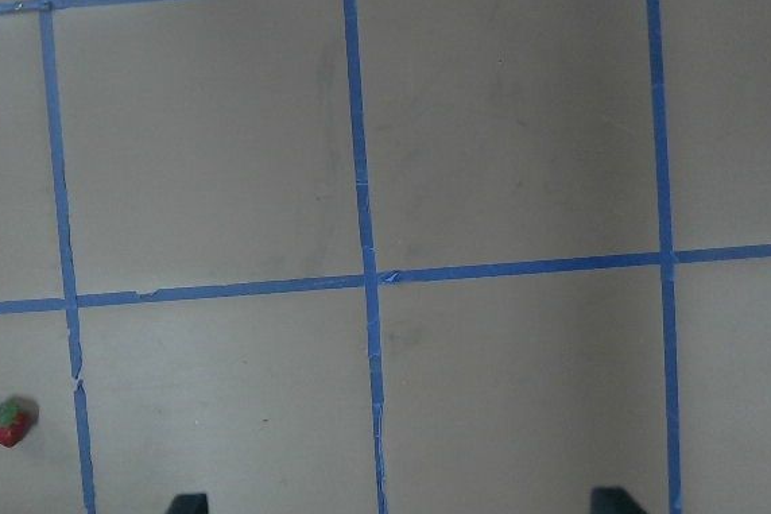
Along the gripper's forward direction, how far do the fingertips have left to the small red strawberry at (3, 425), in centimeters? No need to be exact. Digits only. 32
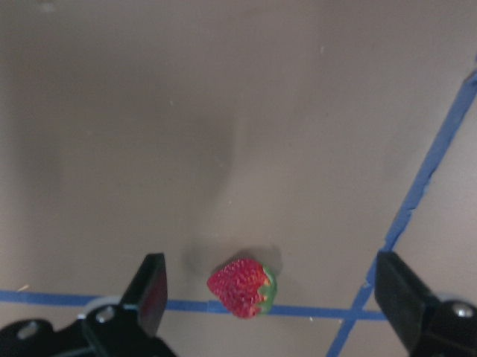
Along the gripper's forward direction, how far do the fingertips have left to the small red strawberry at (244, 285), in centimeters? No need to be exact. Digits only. 4
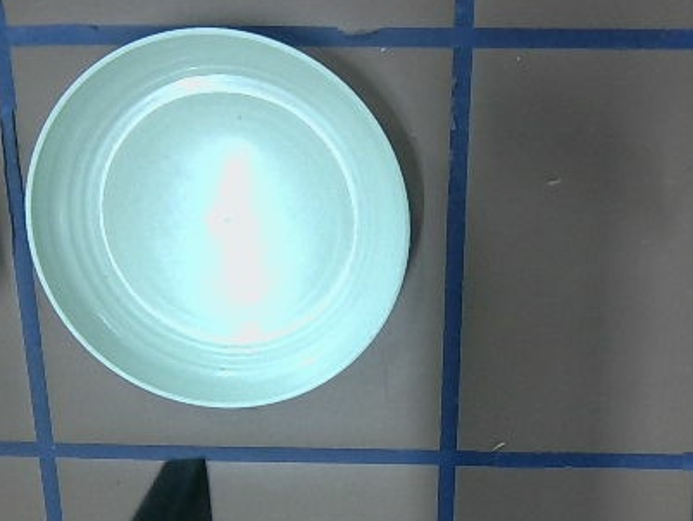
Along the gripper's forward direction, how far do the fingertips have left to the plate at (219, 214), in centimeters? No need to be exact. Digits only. 28
